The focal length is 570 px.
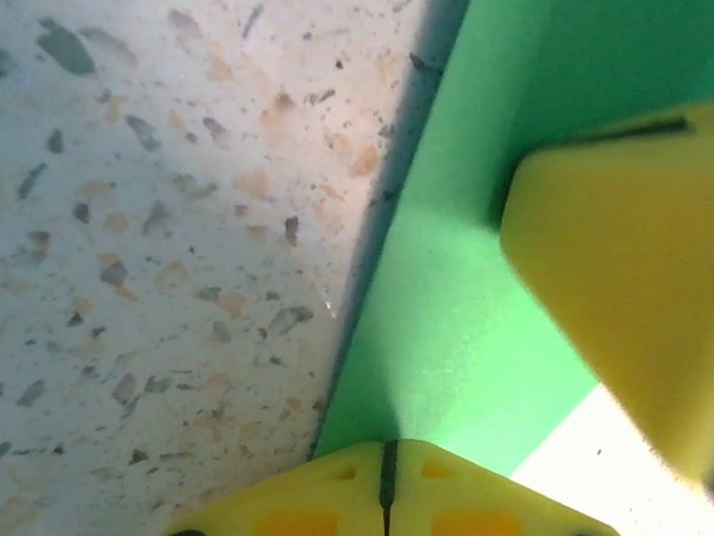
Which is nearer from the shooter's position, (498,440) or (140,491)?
(140,491)

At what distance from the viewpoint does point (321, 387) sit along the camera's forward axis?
0.080 meters

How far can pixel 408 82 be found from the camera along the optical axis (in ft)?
0.227

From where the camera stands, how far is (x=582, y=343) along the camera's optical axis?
0.217ft

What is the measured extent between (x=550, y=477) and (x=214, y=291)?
0.325ft

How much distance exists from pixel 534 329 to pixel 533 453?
0.035 metres

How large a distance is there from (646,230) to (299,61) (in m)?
0.041

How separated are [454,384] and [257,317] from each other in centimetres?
3.9

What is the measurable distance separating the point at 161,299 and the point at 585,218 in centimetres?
4.9

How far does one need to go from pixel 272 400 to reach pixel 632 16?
0.255 feet

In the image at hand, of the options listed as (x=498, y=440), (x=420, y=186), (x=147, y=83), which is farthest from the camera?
(x=498, y=440)

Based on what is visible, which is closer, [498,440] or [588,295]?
[588,295]

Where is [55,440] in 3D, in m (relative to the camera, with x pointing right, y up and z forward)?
(-0.033, -0.019, 0.063)

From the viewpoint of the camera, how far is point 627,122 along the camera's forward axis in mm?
84

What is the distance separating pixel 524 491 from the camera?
71 millimetres

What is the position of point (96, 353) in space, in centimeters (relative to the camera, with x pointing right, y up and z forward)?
(-2.8, -0.9, 6.1)

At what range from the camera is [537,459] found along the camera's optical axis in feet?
0.402

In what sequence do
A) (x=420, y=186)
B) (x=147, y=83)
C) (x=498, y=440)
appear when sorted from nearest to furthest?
(x=147, y=83) → (x=420, y=186) → (x=498, y=440)

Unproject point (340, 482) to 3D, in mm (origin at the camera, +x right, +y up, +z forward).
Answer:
(-2, -28, 75)

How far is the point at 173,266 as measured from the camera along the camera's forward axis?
0.204 ft

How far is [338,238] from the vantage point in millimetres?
73

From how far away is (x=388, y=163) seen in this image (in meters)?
0.072
